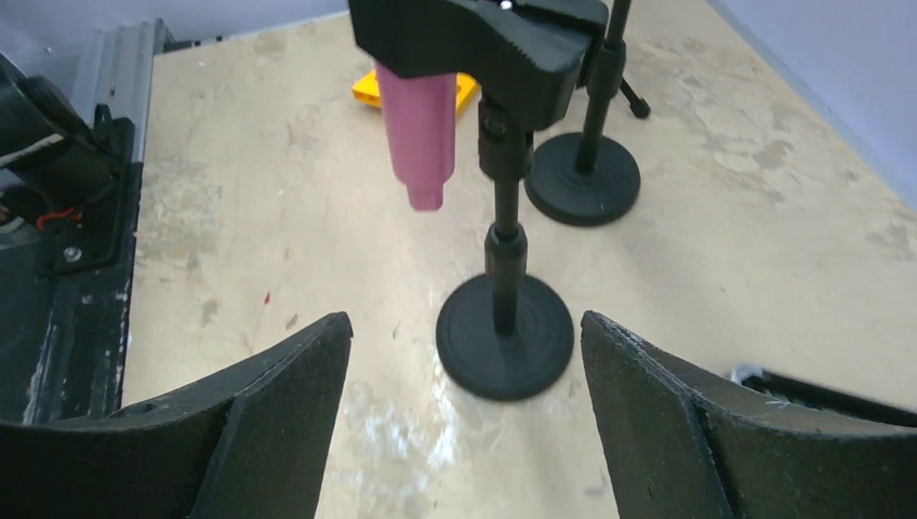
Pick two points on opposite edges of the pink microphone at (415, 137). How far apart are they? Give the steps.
Real size ≈ 3.0 cm
Edges: (387, 137), (454, 137)
Size in the image = 454 - 387 = 67 px
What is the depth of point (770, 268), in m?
0.401
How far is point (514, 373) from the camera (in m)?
0.350
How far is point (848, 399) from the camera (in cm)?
30.7
